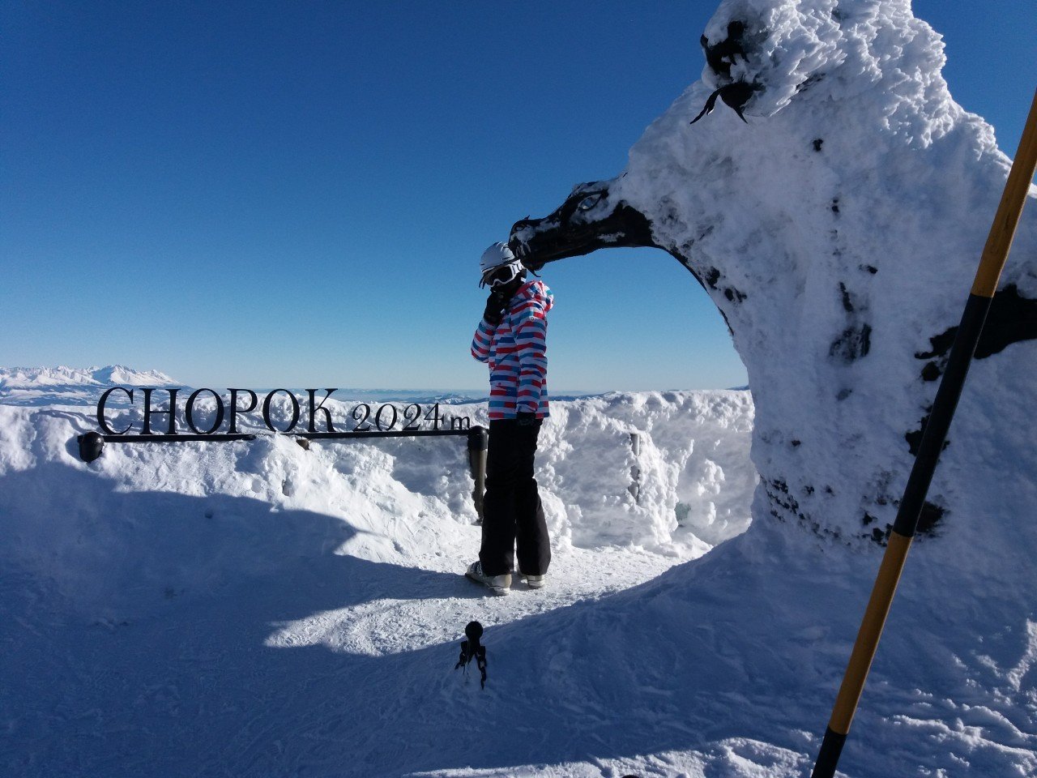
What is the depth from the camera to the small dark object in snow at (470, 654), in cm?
211.7
